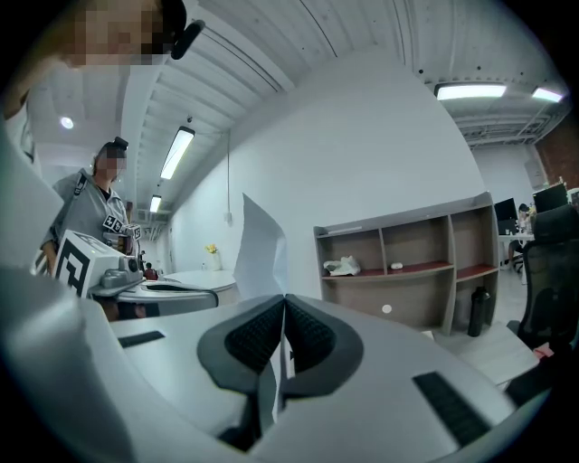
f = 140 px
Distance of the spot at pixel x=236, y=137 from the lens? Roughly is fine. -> 1.45 metres
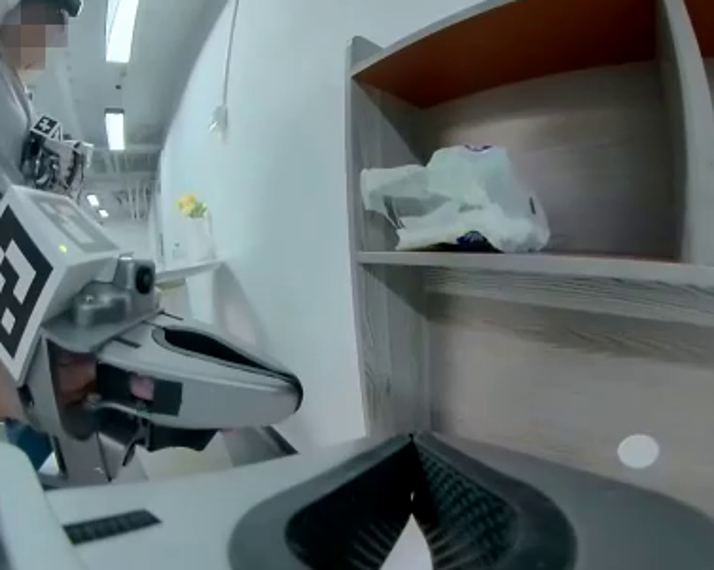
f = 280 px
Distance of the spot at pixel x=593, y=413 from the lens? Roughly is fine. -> 0.24 metres
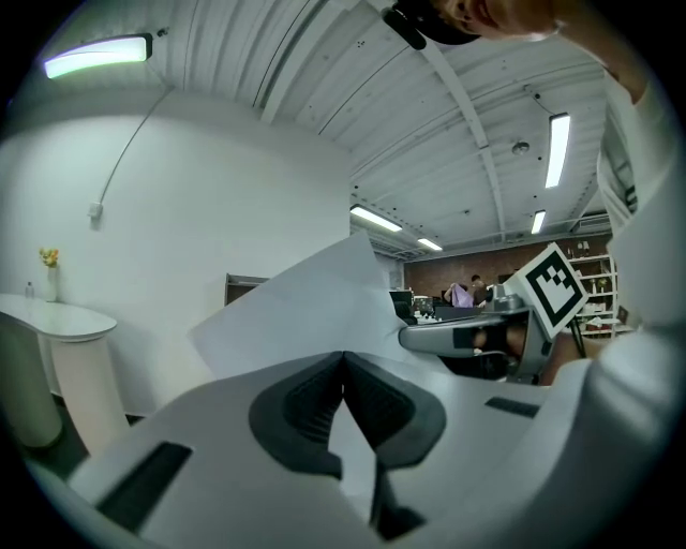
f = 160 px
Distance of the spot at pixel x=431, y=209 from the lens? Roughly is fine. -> 2.84 metres
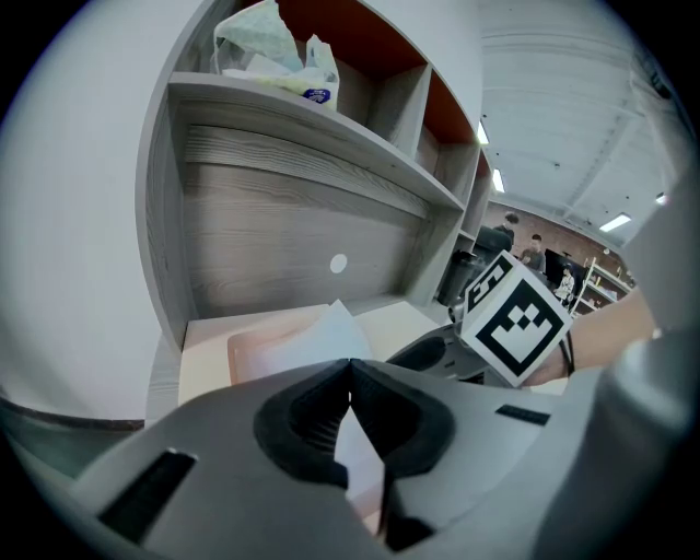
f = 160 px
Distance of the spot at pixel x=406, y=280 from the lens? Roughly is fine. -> 0.59 metres
